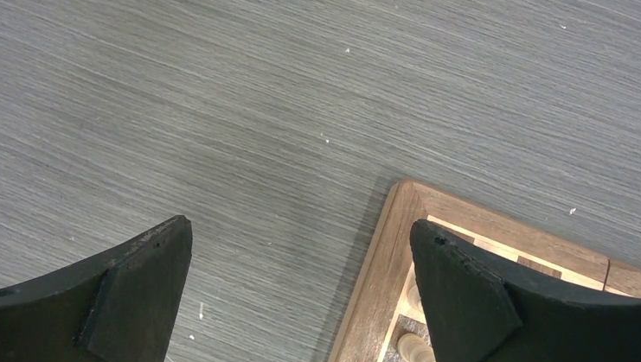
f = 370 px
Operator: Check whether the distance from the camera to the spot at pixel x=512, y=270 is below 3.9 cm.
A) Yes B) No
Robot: B) No
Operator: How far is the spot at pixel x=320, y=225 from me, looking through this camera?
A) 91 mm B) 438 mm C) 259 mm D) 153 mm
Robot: C) 259 mm
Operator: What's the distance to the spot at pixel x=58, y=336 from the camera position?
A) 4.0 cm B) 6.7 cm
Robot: B) 6.7 cm
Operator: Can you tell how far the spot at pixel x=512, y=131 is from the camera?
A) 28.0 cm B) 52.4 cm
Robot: A) 28.0 cm
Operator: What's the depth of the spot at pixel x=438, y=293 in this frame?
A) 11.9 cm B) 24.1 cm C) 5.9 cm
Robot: A) 11.9 cm
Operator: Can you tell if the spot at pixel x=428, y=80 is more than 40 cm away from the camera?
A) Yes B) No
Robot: B) No
